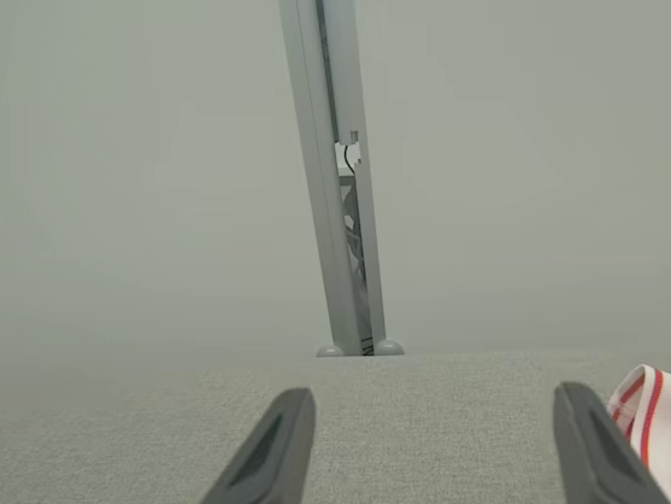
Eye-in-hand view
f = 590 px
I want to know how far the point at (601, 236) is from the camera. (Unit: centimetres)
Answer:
It's about 67.5 centimetres away.
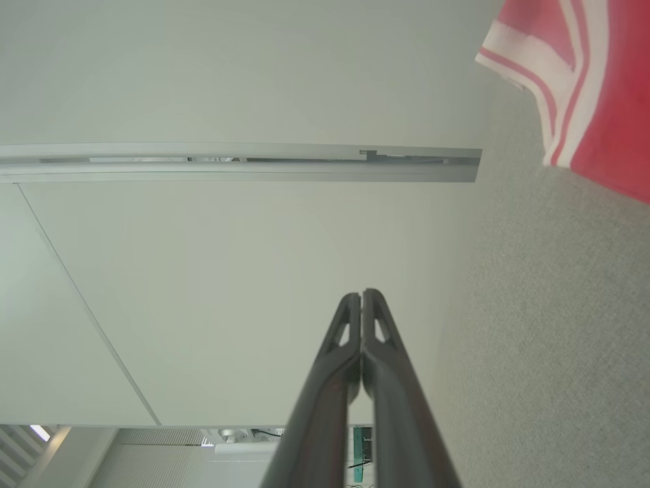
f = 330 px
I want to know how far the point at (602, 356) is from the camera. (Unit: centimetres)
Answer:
It's about 16.0 centimetres away.
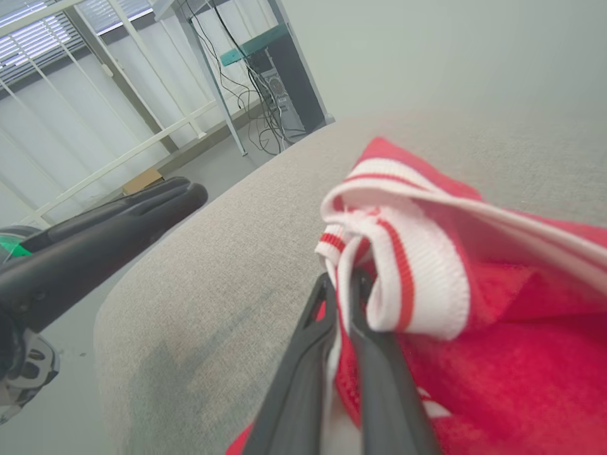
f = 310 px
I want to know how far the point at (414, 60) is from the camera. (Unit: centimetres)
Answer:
It's about 68.2 centimetres away.
